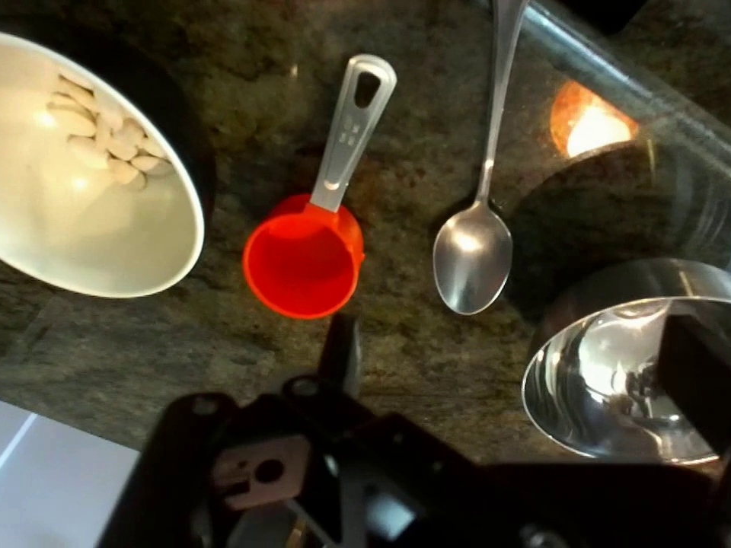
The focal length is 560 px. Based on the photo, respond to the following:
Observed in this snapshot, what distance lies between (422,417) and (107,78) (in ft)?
0.973

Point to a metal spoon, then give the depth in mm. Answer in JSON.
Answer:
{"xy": [473, 259], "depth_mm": 281}

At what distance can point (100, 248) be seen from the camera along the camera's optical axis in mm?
260

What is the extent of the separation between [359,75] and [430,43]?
31 mm

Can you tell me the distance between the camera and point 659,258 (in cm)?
26.6

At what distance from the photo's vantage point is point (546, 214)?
0.261 metres

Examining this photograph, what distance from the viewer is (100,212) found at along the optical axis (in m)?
0.267

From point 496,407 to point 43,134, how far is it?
300 mm

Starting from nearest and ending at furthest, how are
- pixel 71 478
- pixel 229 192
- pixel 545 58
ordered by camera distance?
pixel 545 58, pixel 229 192, pixel 71 478

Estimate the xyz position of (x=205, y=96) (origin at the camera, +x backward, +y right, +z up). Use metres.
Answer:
(-0.252, -0.070, 0.079)

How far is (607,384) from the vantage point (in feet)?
1.016

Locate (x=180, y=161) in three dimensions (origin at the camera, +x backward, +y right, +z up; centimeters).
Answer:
(-19.7, -6.3, 3.9)

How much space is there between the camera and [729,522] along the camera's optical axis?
69 mm

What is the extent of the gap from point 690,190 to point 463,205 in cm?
10.1

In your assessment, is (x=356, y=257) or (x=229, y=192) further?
(x=229, y=192)

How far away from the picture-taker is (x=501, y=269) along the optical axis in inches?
11.02

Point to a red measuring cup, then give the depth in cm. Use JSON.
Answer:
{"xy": [302, 262], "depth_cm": 28.0}

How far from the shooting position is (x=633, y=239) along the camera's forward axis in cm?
26.2

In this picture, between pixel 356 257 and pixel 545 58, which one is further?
pixel 356 257
